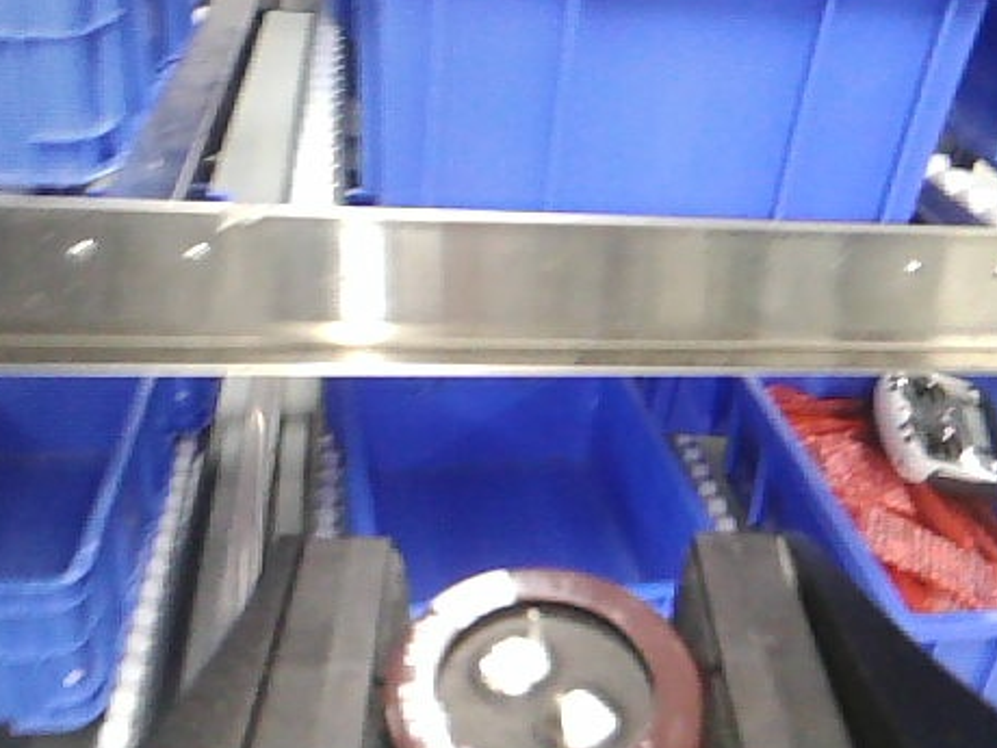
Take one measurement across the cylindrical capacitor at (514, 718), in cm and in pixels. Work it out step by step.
Real size: about 2.5 cm
Edges: (389, 718), (703, 718)
Apparent size = 703 - 389 = 314 px
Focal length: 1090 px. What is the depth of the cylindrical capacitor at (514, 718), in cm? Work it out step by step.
Depth = focal length * real size / apparent size = 1090 * 2.5 / 314 = 8.7 cm
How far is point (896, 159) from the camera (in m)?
0.666
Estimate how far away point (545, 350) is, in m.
0.603
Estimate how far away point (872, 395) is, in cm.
111.1
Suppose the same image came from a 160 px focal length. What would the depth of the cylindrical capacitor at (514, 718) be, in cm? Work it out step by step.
Depth = focal length * real size / apparent size = 160 * 2.5 / 314 = 1.3 cm
